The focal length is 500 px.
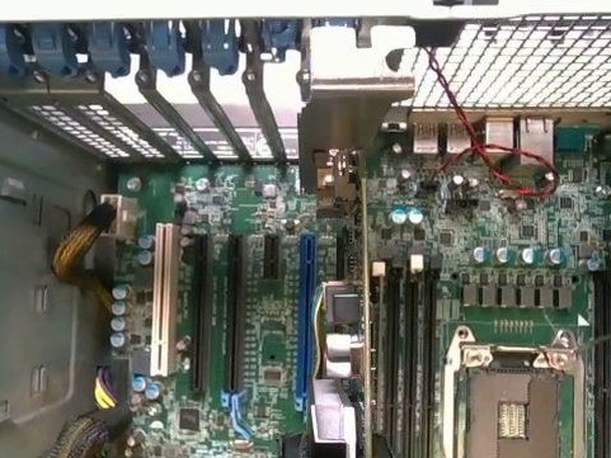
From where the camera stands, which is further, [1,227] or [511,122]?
[511,122]

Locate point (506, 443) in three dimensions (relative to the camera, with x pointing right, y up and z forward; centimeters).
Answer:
(11.1, -11.9, 27.0)

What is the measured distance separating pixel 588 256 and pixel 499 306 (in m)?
0.06

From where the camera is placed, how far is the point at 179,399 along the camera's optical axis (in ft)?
0.93

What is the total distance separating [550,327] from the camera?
0.28 meters

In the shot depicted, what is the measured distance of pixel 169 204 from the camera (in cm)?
29.8

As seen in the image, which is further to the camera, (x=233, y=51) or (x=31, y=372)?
(x=31, y=372)

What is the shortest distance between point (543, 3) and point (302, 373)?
0.21m

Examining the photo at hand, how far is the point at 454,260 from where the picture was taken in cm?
28.6

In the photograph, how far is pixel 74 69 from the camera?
18.7 centimetres

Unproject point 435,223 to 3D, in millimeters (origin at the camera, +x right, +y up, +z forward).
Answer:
(74, 3, 289)

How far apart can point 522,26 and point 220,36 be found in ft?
0.35

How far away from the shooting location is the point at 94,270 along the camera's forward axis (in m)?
0.28

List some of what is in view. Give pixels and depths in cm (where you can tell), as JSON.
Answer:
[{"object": "CPU socket", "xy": [518, 416], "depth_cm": 27.2}, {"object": "gpu", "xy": [337, 335]}]

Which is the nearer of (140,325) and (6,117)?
(6,117)

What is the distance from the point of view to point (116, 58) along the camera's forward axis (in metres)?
0.18

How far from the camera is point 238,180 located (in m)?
0.30

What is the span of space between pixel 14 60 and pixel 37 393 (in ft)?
0.49
